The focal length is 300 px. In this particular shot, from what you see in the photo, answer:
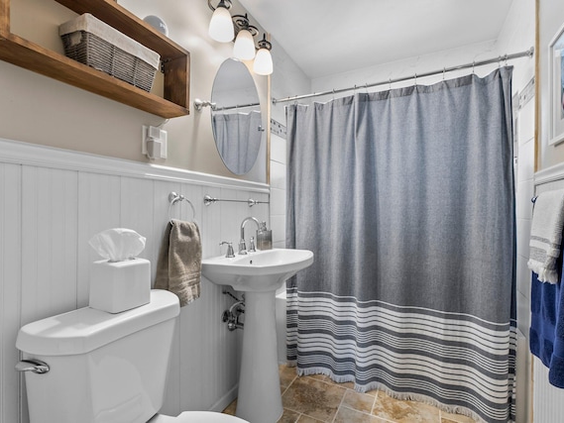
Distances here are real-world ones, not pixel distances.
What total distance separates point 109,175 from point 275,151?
4.32ft

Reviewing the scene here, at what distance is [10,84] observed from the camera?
2.70 feet

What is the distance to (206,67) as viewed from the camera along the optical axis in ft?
5.09

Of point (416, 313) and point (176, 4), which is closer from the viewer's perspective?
point (176, 4)

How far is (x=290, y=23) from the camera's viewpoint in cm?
202

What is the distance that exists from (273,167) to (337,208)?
0.58m

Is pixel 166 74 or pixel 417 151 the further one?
pixel 417 151

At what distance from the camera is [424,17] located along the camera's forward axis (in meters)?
1.93

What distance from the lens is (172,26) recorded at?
1.34 m

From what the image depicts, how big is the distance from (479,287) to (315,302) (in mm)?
935

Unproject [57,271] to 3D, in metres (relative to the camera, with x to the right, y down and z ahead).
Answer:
(-0.68, 0.18, 0.92)

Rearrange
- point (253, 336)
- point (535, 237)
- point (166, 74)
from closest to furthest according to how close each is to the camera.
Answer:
1. point (535, 237)
2. point (166, 74)
3. point (253, 336)

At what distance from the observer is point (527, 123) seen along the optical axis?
155 cm

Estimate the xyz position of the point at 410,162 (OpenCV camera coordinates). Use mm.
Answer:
(751, -283, 1749)

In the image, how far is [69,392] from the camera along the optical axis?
2.42ft

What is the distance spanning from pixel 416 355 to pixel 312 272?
2.50 ft

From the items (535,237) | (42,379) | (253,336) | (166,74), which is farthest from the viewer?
(253,336)

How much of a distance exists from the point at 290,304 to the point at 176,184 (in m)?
1.20

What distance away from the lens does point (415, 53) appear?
2.37m

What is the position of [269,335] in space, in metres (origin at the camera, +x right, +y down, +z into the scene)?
(-0.07, 0.63, 1.53)

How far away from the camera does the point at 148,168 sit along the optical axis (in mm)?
1188

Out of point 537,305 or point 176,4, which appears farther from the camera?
point 176,4

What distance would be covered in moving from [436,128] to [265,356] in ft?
5.06
